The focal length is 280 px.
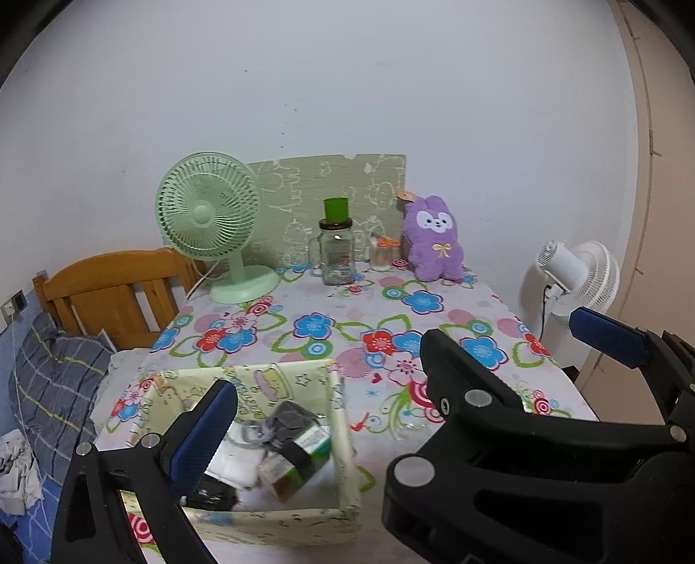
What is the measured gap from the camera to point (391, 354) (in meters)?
0.40

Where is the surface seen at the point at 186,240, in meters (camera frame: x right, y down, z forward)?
(-0.307, -0.085, 0.462)

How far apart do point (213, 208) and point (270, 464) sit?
42.0 centimetres

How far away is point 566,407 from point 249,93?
2.906ft

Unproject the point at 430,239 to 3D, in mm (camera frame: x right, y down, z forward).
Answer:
(190, -100, 612)

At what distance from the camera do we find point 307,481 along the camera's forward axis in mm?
219

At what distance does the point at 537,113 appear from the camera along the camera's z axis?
574 millimetres

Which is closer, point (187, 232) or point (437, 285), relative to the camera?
point (187, 232)

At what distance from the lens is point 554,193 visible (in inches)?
27.05

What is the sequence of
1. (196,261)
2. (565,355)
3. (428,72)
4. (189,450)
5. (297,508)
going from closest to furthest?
(189,450)
(297,508)
(428,72)
(196,261)
(565,355)

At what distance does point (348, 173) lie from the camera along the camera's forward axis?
65.7 centimetres

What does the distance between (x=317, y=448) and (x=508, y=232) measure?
31.65 inches

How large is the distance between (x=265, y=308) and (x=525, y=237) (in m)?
0.79

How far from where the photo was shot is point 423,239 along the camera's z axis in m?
0.62

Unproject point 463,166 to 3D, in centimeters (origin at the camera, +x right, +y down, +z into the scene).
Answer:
(30.9, -31.8, 65.6)

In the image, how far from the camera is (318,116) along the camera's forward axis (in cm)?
58.7

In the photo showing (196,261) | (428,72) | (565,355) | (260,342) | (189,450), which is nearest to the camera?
(189,450)

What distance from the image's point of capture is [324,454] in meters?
0.22

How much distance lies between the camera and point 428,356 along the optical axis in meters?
0.10

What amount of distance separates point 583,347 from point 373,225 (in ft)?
4.19

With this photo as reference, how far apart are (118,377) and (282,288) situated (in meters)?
0.47

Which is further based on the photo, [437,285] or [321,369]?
[437,285]
